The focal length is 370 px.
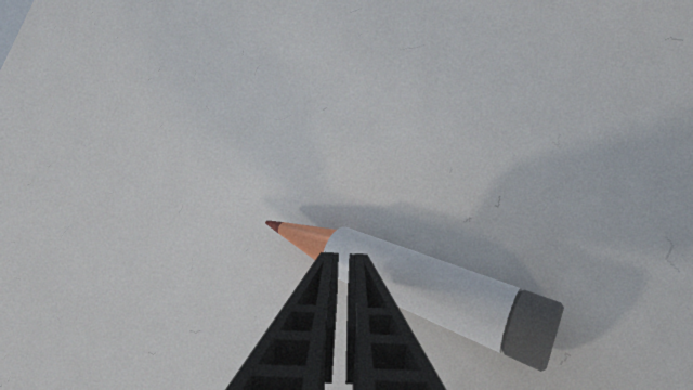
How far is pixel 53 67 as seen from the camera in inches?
14.50

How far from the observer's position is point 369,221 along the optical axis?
145 mm

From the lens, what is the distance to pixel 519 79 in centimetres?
12.9

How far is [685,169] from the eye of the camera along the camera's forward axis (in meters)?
0.100

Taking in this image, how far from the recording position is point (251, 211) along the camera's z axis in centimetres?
17.9

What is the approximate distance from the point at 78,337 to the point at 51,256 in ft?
0.267

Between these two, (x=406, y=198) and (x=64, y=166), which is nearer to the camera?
(x=406, y=198)

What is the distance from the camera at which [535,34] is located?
0.425 feet

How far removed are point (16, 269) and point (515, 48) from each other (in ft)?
1.267

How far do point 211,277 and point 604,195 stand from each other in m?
0.166

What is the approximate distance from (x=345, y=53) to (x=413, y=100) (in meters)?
0.046

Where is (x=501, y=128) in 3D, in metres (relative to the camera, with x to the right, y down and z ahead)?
(0.054, -0.023, 0.128)

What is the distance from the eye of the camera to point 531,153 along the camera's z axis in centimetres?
12.1

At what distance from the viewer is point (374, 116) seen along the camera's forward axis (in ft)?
0.512

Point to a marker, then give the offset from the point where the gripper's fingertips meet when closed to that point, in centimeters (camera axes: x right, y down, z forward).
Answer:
[444, 293], offset (2.9, 0.4, -0.3)

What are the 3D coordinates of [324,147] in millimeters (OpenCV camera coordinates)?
(-10, -21, 166)

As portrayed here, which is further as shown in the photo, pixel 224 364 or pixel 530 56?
pixel 224 364

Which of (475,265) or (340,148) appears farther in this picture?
(340,148)
